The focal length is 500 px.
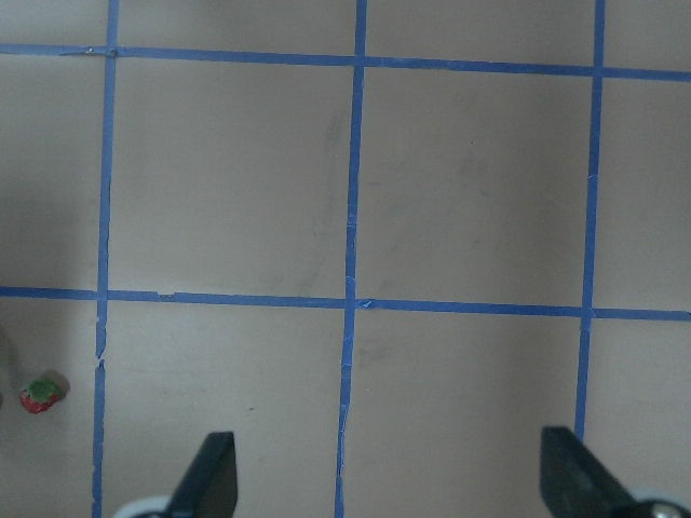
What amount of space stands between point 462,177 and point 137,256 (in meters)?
0.330

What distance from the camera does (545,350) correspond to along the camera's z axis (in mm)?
502

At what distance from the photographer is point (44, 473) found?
49.9 centimetres

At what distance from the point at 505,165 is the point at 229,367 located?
1.114ft

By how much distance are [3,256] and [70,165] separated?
112mm

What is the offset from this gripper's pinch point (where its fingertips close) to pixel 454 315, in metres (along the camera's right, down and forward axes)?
(0.094, -0.003, 0.340)

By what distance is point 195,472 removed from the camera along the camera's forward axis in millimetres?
121

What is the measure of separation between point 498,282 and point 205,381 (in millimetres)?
308

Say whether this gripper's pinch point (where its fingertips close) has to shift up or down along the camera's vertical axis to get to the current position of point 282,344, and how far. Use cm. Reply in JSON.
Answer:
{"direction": "down", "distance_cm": 2.6}

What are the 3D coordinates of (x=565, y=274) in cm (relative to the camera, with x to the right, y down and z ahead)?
(21.8, 1.4, 50.0)

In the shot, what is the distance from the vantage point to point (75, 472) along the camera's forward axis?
1.638 ft

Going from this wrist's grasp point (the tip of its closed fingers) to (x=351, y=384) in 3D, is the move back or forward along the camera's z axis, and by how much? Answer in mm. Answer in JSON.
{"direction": "forward", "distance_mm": 341}

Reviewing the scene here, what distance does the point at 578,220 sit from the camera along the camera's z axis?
19.62 inches

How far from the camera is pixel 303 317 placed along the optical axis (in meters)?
0.498

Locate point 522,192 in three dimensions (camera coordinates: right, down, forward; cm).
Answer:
(17.3, -6.8, 49.7)

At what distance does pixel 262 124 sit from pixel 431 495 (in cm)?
40.8

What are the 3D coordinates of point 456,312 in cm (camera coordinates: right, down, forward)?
(10.9, 5.2, 50.0)

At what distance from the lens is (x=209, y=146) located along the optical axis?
49.1 centimetres

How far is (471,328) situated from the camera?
0.501 meters

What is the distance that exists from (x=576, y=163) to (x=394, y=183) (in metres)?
0.181

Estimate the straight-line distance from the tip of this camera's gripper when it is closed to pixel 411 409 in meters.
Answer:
0.358

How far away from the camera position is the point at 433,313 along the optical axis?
1.640 feet
